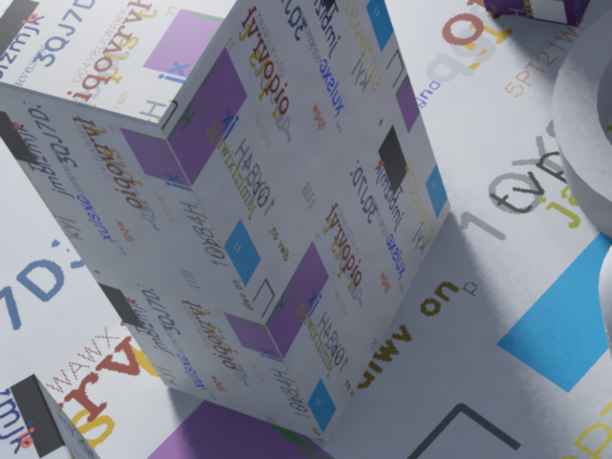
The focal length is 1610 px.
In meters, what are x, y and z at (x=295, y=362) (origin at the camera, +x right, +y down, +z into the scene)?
(-0.003, 0.040, 0.484)

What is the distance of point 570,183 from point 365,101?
96 mm

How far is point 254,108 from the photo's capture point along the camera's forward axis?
1.397ft

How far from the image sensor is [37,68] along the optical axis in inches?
16.16

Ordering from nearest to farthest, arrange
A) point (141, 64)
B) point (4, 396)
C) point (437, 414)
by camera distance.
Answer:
1. point (141, 64)
2. point (4, 396)
3. point (437, 414)

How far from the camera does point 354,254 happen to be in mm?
501

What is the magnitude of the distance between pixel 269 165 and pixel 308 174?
0.078 ft

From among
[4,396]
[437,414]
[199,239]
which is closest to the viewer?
[199,239]

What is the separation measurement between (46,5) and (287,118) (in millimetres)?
72

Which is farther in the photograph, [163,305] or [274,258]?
[163,305]

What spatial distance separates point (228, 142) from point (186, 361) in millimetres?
120

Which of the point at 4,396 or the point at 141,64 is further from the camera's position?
the point at 4,396

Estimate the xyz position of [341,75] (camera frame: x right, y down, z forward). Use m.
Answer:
(0.010, -0.045, 0.464)

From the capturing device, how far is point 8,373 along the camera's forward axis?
1.867ft

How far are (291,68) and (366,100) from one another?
0.050 meters

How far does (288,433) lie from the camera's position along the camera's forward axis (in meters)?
0.525

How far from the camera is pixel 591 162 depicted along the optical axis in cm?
52.6

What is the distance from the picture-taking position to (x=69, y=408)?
0.553 meters

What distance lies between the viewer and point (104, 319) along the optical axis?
57.2 centimetres

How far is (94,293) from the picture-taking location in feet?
1.902

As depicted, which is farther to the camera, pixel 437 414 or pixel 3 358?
pixel 3 358

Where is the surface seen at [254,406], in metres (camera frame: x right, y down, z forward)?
(-0.017, 0.058, 0.523)

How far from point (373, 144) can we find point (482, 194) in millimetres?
79
